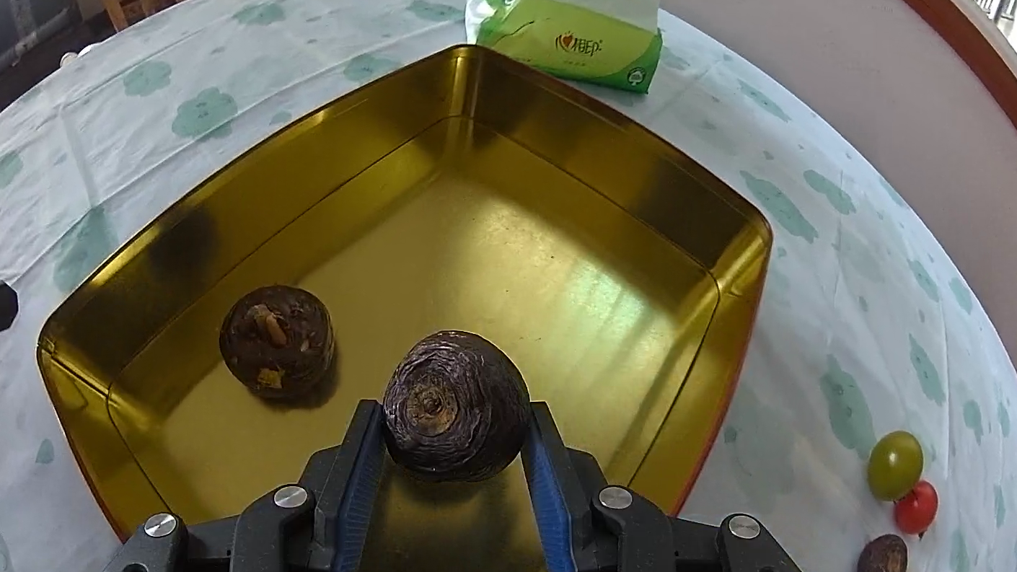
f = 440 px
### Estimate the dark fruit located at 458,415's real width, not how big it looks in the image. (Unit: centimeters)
3.7

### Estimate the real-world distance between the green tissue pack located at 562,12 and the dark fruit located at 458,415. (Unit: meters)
0.261

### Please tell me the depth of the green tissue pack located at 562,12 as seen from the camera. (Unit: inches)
9.4

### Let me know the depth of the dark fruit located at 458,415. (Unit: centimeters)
10.5

